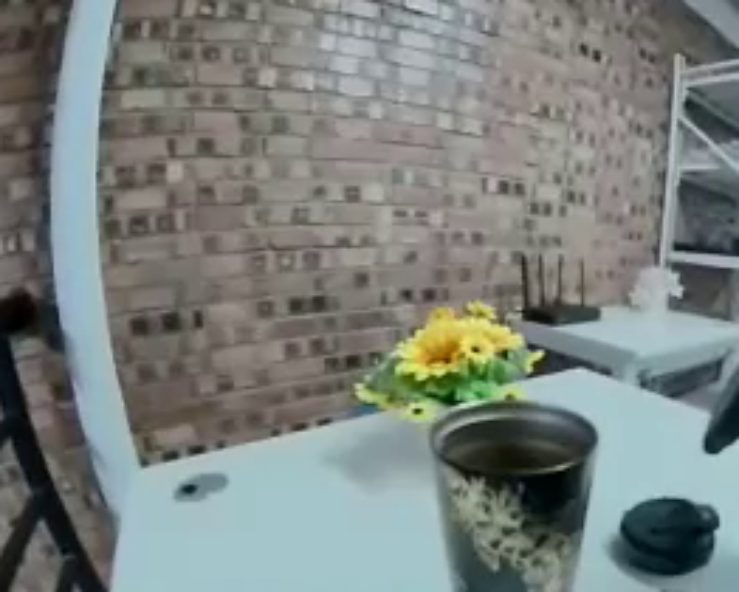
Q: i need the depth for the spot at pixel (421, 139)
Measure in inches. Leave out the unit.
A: 51.2
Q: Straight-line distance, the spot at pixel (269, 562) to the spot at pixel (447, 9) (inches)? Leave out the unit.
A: 58.4
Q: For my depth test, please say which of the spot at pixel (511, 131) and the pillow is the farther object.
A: Pillow not found.
